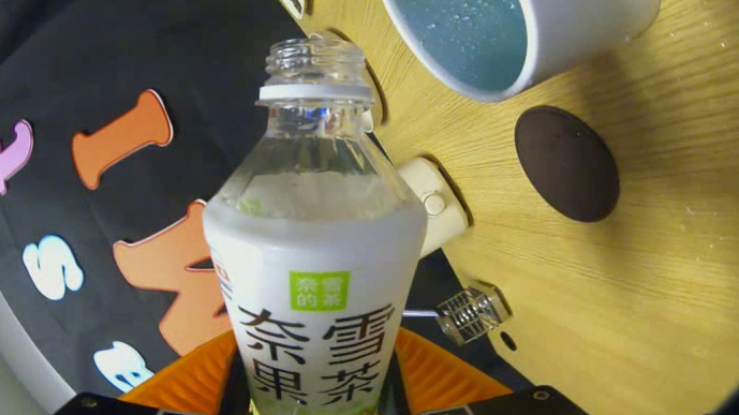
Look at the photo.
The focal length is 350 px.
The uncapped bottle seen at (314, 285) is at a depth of 76 mm.
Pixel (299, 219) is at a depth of 74 mm.
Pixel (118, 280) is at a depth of 653 mm.
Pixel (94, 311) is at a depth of 659 mm.
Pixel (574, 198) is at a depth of 228 mm.
